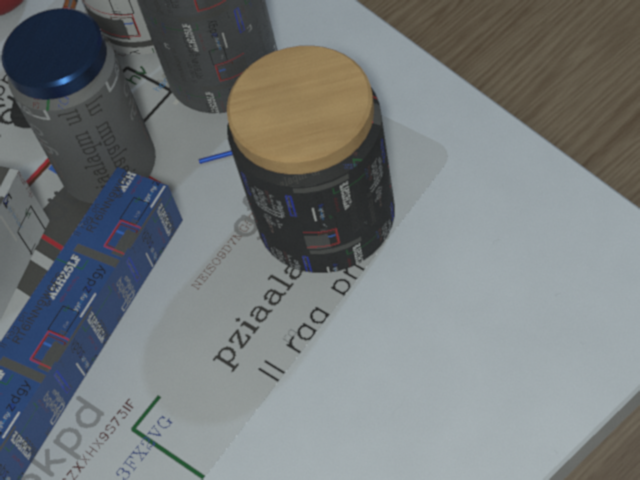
Camera-wise, pixel column 599, row 47 or pixel column 477, row 102, which is closer?
(A) pixel column 477, row 102
(B) pixel column 599, row 47
Answer: A
Guess how far pixel column 181, row 398 is from the lens.
(A) 72.9cm
(B) 105.1cm
Answer: A
Work out how far the jar at column 76, row 100 is from pixel column 69, row 157.
(A) 9.4cm
(B) 5.4cm
Answer: B
Report the depth value at the jar at column 76, row 100.
(A) 71.9cm
(B) 32.7cm
Answer: A
What's the depth to pixel column 1, row 476?
(A) 280.0cm
(B) 139.4cm
(C) 69.4cm
Answer: C
